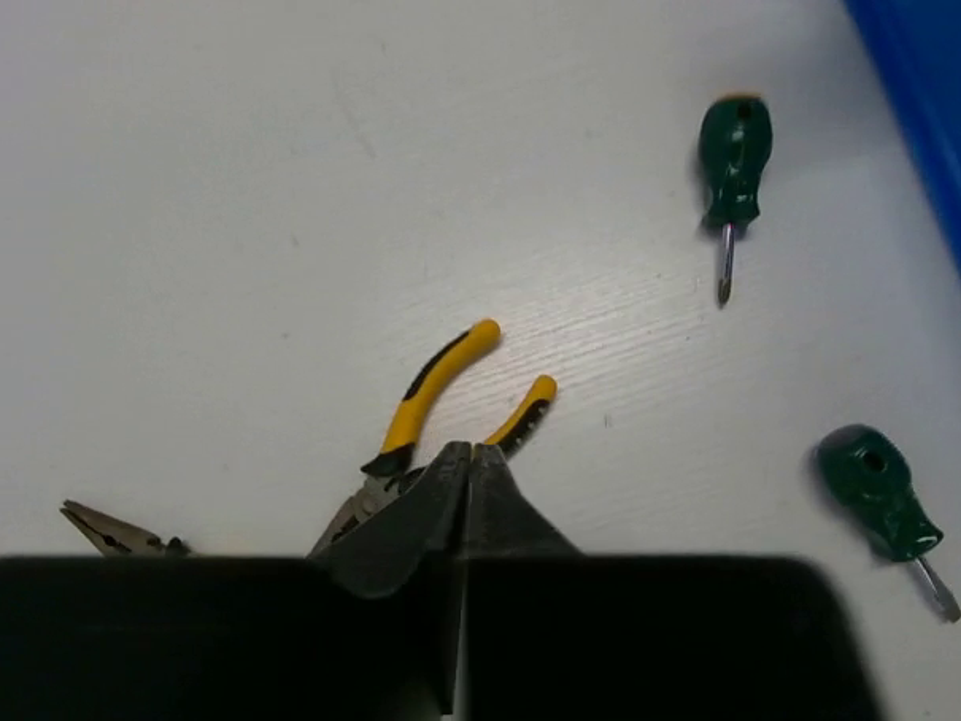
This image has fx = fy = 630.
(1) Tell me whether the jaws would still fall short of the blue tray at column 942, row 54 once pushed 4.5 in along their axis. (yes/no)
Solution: Yes.
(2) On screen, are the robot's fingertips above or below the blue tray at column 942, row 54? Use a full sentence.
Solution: In the shot, the robot's fingertips are below the blue tray at column 942, row 54.
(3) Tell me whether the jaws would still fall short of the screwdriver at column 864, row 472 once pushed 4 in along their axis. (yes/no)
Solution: No.
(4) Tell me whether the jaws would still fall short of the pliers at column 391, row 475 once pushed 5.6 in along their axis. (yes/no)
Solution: No.
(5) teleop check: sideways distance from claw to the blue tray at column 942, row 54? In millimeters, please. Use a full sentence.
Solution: With respect to the gripper tips, the lateral displacement of the blue tray at column 942, row 54 is 201 mm right.
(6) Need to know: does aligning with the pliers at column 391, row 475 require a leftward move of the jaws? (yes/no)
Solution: Yes.
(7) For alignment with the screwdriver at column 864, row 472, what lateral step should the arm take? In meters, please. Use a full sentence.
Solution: The left/right displacement of the screwdriver at column 864, row 472 relative to the tool tip is 0.163 m right.
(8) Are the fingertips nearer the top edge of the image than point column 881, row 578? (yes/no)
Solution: Yes.
